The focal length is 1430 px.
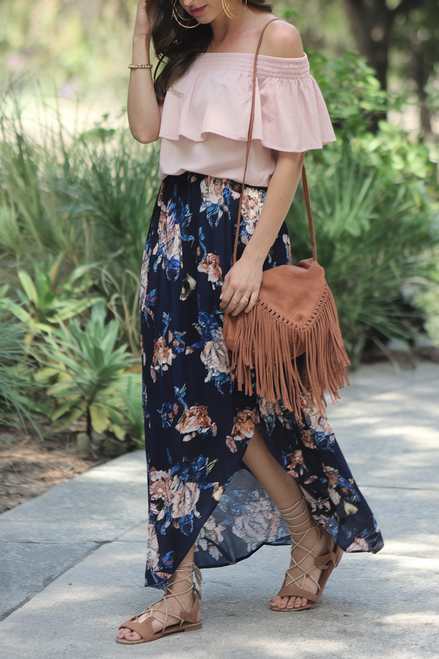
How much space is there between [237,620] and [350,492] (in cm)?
48

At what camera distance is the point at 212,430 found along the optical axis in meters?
3.80

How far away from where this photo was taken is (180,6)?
3936mm

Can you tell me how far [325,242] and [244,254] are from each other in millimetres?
5716

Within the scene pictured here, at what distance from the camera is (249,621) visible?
3914 millimetres

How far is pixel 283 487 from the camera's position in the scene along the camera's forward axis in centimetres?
400

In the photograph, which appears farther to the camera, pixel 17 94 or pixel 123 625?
pixel 17 94

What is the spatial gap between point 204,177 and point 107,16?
21.5 metres

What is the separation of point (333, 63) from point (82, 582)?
20.9 ft

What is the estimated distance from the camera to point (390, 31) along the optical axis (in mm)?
18875

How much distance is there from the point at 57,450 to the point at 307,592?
10.1 ft

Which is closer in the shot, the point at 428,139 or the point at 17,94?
the point at 17,94

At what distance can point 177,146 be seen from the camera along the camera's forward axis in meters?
3.86

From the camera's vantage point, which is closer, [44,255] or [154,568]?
[154,568]

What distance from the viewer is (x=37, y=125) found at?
9266mm

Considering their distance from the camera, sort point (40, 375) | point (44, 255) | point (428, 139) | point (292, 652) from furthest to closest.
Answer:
1. point (428, 139)
2. point (44, 255)
3. point (40, 375)
4. point (292, 652)

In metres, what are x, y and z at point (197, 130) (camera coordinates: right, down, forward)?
(-0.06, -0.52, 3.73)

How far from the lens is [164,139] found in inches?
153

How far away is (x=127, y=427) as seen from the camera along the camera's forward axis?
7.10 metres

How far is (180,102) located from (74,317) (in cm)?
425

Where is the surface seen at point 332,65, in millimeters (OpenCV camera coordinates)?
(800, -1864, 10102)

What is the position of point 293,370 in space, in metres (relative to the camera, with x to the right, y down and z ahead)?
(0.19, 0.11, 3.62)

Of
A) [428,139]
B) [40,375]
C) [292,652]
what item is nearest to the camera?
[292,652]
